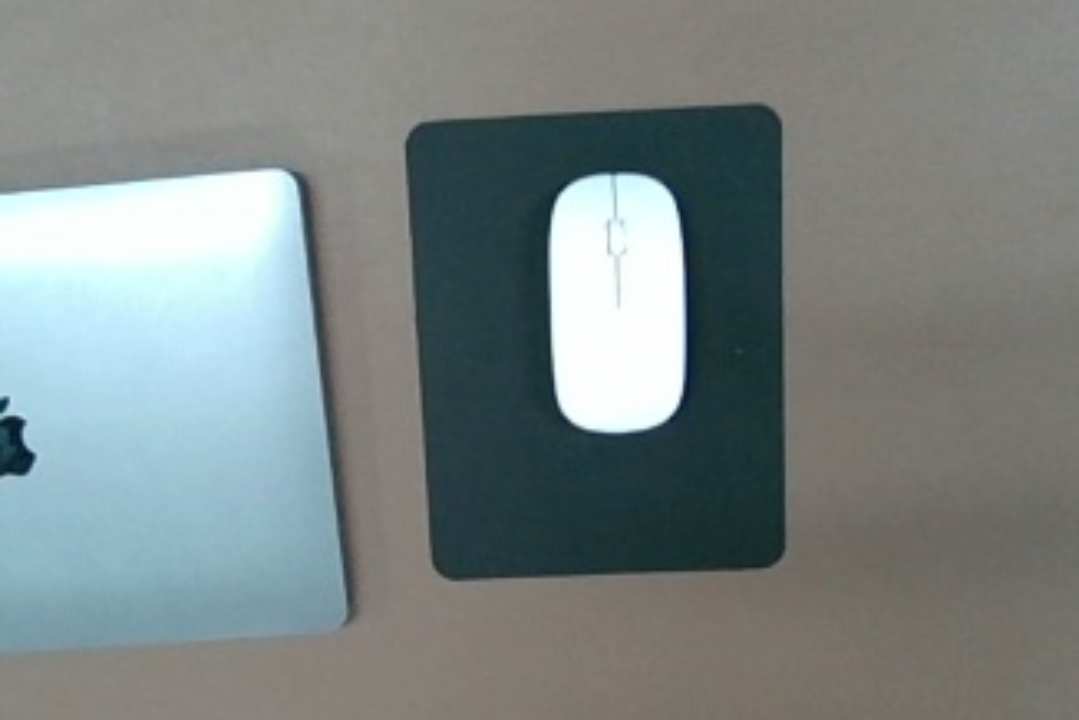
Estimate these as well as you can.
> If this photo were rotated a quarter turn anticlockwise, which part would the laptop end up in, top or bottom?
bottom
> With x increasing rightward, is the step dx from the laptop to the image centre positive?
yes
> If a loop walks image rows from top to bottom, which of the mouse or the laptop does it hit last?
the laptop
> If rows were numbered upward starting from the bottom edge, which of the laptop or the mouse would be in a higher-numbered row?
the mouse
